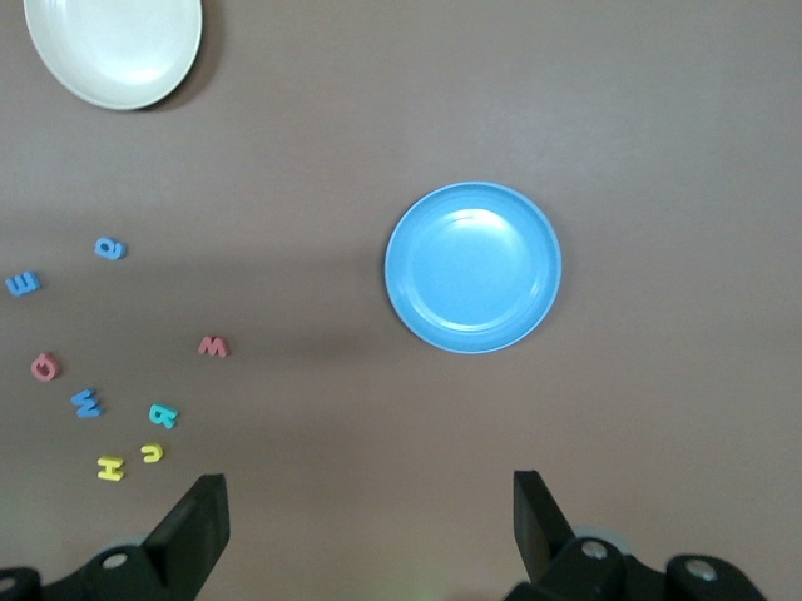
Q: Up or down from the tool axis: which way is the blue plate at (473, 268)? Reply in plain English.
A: For pointing at the blue plate at (473, 268), the required vertical shift in the end effector's frame is up.
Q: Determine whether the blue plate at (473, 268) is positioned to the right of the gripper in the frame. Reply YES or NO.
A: YES
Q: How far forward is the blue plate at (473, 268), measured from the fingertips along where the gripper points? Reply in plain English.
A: Only counting the approach direction, the blue plate at (473, 268) is forward of the fingertip plane by 0.412 m.
